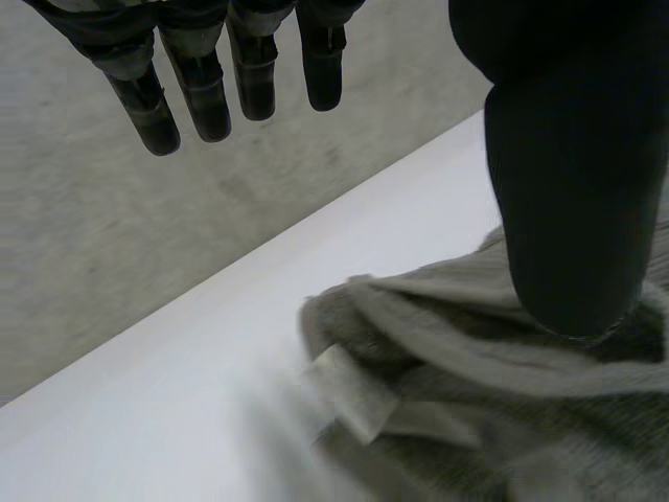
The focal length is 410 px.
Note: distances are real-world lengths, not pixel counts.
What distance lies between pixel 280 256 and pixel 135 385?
25.7cm

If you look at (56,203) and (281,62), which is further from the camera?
(281,62)

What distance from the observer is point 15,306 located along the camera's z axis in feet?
1.803

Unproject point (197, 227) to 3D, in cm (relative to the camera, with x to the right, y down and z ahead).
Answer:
(-21.8, -4.3, 64.6)

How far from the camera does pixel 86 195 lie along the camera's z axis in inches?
22.42

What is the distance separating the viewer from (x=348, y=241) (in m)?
0.551

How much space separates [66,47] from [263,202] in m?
0.336

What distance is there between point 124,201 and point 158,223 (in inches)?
2.16

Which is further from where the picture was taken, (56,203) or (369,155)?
(369,155)

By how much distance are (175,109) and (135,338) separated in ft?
1.106

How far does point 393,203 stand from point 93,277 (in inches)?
17.62

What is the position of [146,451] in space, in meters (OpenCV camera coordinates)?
(-0.153, 0.159, 0.329)

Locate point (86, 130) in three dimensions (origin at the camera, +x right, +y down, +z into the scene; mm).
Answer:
(-342, -171, 559)

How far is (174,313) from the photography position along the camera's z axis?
1.939 ft

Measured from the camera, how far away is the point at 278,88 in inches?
26.48

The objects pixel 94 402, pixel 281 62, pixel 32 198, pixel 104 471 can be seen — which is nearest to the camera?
pixel 104 471

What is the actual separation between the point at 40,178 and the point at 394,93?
594 mm

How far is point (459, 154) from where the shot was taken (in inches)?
26.44

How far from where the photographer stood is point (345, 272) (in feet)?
1.542

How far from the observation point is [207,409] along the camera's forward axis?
0.343 meters

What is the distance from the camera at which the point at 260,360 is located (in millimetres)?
379

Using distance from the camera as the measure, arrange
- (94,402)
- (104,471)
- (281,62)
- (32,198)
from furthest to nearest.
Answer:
(281,62) → (32,198) → (94,402) → (104,471)

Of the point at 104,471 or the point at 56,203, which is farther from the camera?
the point at 56,203
